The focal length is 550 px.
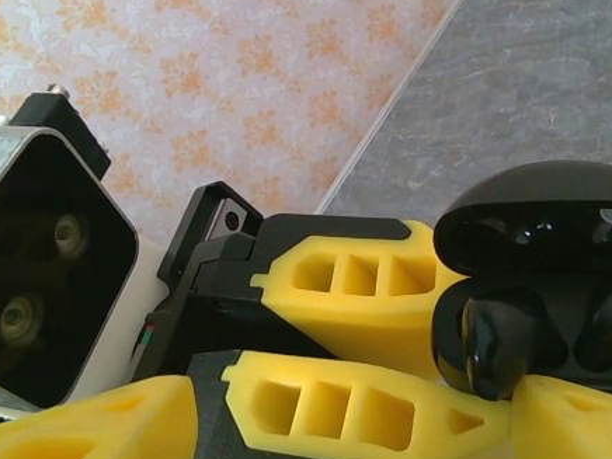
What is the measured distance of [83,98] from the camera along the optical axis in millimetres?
607

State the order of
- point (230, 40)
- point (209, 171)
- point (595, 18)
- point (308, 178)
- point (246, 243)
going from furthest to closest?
point (308, 178), point (209, 171), point (230, 40), point (595, 18), point (246, 243)

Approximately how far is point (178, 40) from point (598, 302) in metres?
0.61

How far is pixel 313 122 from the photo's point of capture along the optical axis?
0.75 metres

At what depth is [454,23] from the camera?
674 mm

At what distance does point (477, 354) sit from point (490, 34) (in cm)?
61.5

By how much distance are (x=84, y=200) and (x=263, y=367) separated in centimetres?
5.0

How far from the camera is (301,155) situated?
760mm

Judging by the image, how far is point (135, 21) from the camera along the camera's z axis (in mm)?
599

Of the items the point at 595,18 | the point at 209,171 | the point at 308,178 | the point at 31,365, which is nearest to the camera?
the point at 31,365

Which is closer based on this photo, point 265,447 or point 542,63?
point 265,447

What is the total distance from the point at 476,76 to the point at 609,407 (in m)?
0.59

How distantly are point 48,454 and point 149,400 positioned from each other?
1.4cm

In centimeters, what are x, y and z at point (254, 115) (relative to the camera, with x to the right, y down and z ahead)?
(-6.5, -14.7, 70.6)

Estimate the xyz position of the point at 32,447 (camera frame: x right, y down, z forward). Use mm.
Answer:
(-35, 28, 75)

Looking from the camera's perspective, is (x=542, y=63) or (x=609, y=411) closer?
(x=609, y=411)

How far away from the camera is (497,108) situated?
563 mm

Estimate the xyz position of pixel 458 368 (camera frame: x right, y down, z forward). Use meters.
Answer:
(0.027, 0.025, 0.097)

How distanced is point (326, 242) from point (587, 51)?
1.624 feet

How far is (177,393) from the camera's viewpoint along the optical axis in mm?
89

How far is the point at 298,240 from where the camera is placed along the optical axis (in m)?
0.14

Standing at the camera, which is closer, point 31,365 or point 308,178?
point 31,365

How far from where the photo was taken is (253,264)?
0.14 m
